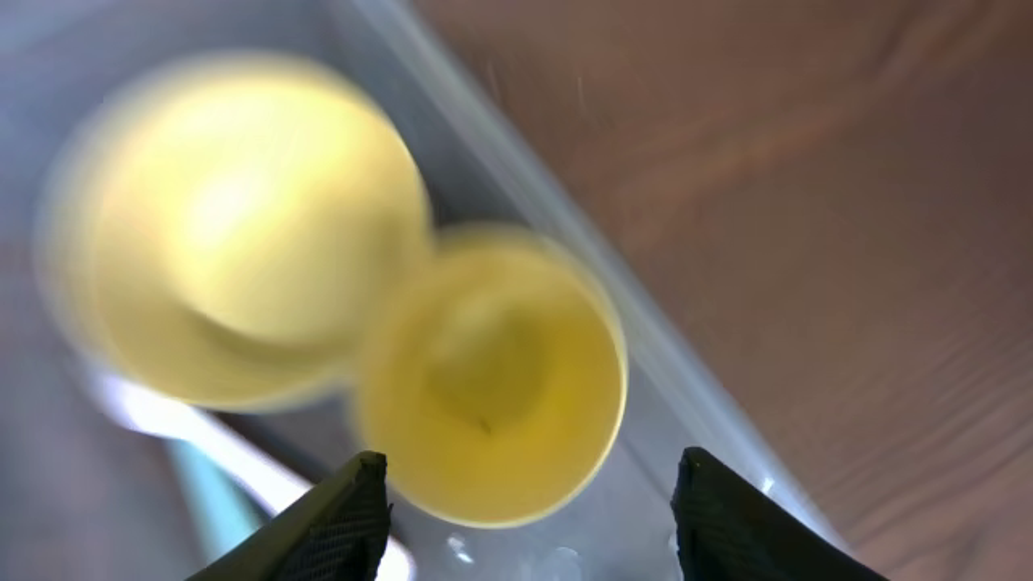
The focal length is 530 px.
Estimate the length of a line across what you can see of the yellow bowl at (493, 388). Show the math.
Actual size ≈ 9.1 cm
Opposite edges: (392, 300), (599, 465)
Apparent size = √((599 - 392)² + (465 - 300)²) = 265 px
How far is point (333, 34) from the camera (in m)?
0.286
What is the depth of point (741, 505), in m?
0.070
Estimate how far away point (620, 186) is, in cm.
26.9
